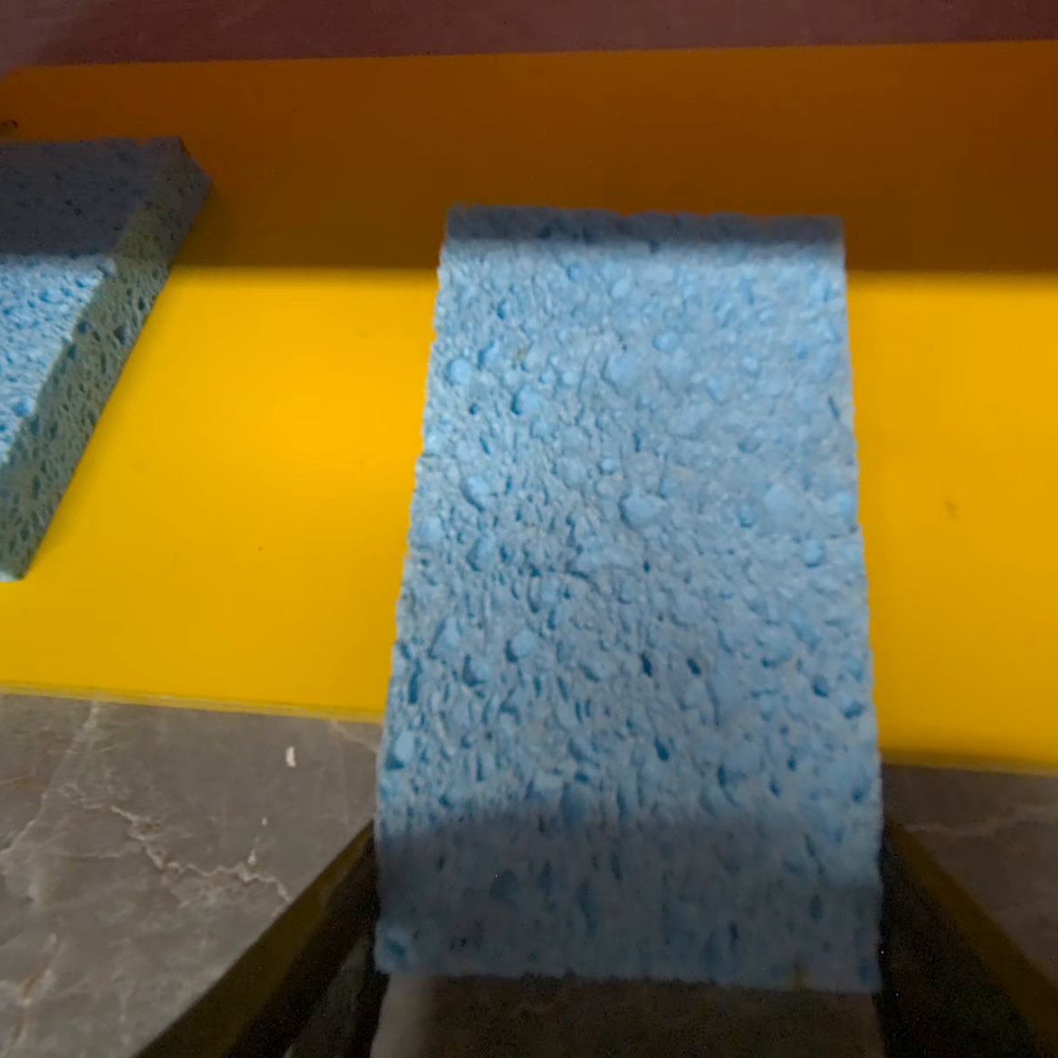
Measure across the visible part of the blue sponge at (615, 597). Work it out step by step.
Actual span ≈ 7.2 cm
Edges: (402, 589), (866, 607)
Apparent span = √((866 - 402)² + (607 - 589)²) = 464 px
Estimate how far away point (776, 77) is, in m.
0.184
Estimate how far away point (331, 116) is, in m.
0.187
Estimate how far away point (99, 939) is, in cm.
10.7
